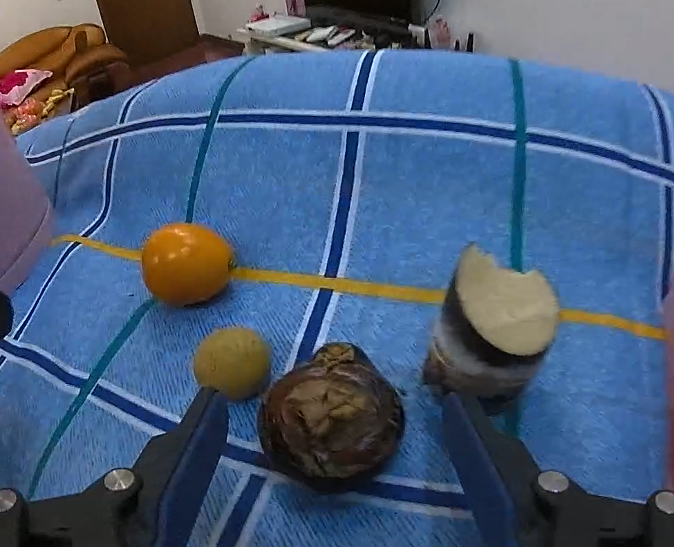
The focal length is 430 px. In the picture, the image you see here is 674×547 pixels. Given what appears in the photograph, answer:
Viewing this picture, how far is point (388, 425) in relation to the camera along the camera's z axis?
115 mm

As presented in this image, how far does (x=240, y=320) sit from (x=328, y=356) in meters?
0.056

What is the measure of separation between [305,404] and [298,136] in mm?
135

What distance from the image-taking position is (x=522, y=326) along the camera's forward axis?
11.5cm

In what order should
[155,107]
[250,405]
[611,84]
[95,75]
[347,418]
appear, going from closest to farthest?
[347,418] → [250,405] → [611,84] → [155,107] → [95,75]

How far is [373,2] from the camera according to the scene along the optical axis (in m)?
1.467

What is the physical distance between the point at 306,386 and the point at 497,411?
0.066 metres

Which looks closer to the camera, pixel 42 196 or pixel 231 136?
pixel 231 136

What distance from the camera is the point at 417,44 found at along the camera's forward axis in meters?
1.304

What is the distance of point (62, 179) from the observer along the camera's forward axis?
0.267 m

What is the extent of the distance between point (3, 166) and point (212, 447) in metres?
0.228

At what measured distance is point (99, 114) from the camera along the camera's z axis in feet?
0.837

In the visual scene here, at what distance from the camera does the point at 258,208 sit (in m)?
0.200

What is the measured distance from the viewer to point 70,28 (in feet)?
8.768

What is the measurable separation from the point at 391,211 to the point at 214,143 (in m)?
0.101

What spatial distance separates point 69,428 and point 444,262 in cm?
16.9

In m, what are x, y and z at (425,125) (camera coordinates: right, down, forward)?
(0.041, -0.069, 0.187)

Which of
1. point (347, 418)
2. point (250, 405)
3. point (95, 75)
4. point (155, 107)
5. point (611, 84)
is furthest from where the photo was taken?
point (95, 75)

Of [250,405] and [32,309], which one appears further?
[32,309]

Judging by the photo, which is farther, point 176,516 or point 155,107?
point 155,107

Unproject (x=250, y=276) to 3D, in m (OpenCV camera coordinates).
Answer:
(-0.039, 0.001, 0.189)

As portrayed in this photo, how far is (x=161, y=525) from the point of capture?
0.061m

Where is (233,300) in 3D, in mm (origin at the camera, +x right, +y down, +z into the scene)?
(-45, 12, 180)
